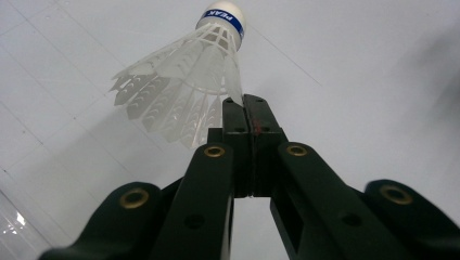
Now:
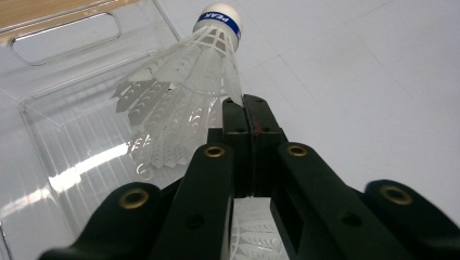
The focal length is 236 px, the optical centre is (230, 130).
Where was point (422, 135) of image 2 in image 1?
[338, 135]
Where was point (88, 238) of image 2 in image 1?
on the gripper
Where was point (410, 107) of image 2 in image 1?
[320, 100]
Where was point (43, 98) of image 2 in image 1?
out of view
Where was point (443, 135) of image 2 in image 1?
[363, 128]
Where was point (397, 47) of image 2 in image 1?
[295, 18]
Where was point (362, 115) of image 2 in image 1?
hidden
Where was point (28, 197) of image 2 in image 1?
out of view
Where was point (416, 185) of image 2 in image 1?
hidden
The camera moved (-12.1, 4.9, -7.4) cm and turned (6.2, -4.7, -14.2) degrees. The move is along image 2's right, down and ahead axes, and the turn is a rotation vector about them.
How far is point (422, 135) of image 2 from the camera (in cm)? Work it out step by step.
Match in image 1: (338, 135)
Lens distortion: small
Corrected for the turn = (338, 135) rotated by (-6.2, 4.7, 14.2) degrees = (356, 192)
Shift in x = 356 - 422 = -66 px
Pixels from centre = 356 - 230 = 126 px
Depth = (focal length * move right - pixels from centre * move ahead) / shift = (236 * (-12.1) - 126 * (-7.4)) / (-66) = (-2855.6 - (-932.4)) / (-66) = -1923.2 / (-66) = 29.1 cm
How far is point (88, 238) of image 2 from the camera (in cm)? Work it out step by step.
Match in image 1: it moves with the camera, so can't triangulate
Depth by eye: about 4.9 cm
